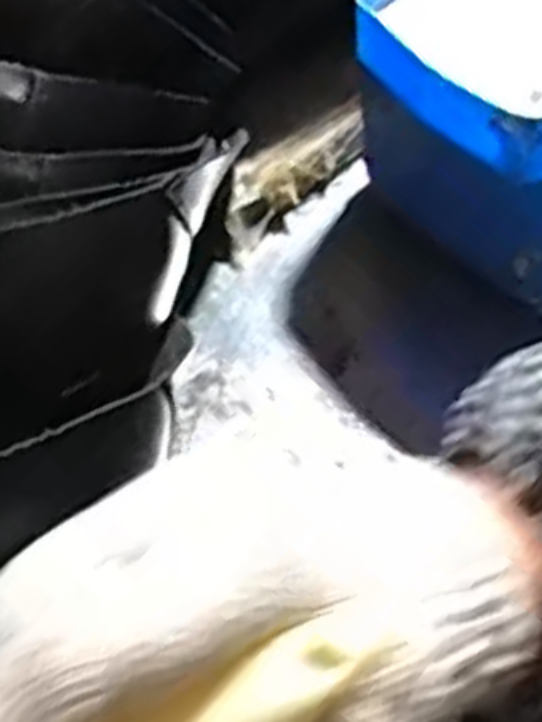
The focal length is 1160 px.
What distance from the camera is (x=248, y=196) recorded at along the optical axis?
561 millimetres

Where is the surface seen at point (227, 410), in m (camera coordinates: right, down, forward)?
(-0.019, 0.022, 0.515)

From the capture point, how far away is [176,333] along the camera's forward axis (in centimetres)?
51.7

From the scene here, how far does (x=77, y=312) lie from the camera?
468 mm

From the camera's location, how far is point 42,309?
460 mm

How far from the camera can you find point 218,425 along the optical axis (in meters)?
0.511

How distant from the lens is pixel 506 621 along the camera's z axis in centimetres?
26.0

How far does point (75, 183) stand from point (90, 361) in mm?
72

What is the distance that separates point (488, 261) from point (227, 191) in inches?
5.21

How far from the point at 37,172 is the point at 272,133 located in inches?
5.83

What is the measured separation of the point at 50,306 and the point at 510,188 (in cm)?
19.1

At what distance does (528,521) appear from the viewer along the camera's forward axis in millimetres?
277

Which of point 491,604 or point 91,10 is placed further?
point 91,10

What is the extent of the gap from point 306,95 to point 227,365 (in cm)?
14.3

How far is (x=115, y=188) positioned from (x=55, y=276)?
0.141ft

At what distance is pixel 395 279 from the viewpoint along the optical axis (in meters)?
0.578

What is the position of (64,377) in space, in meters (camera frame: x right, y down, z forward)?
(-0.082, 0.006, 0.467)

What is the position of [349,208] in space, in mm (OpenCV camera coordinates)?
(40, -77, 579)

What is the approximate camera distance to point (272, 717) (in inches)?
8.60
